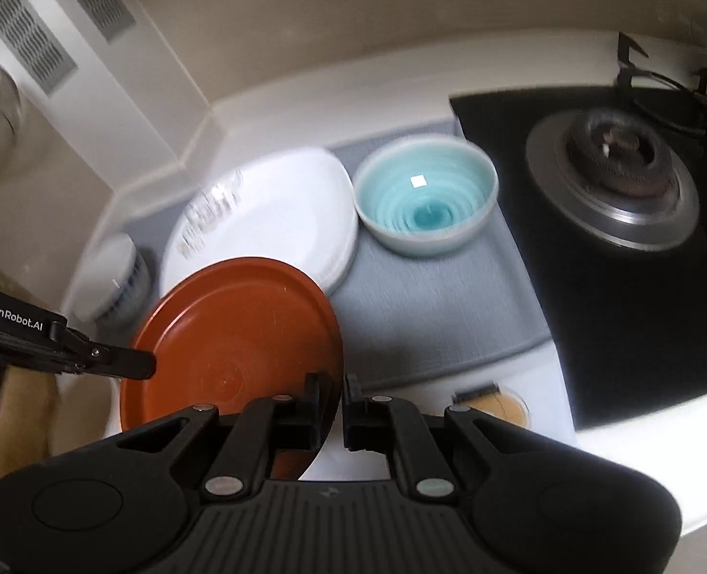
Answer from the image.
* **more remote of the spot at pixel x=547, y=308 and the spot at pixel x=404, y=106:** spot at pixel x=404, y=106
* **the spot at pixel x=209, y=244 z-depth (mm):** 381
* **distance from camera to the spot at pixel x=102, y=187 (mm):** 454
* **proximity winner the spot at pixel x=533, y=396 vs the spot at pixel x=480, y=451:** spot at pixel x=480, y=451
* **range to the spot at pixel x=379, y=53 (mm):** 444
